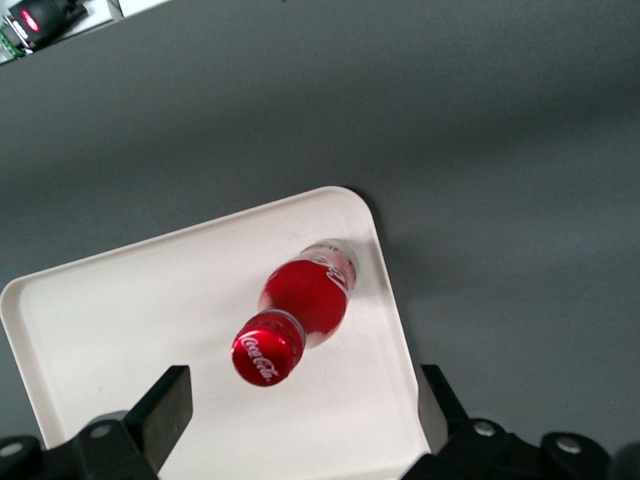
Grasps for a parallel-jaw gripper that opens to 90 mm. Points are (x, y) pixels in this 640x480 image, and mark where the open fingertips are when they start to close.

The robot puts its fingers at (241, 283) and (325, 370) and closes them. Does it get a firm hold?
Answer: Yes

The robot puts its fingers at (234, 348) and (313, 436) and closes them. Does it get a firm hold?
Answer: No

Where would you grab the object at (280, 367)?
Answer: [[238, 303], [319, 362]]

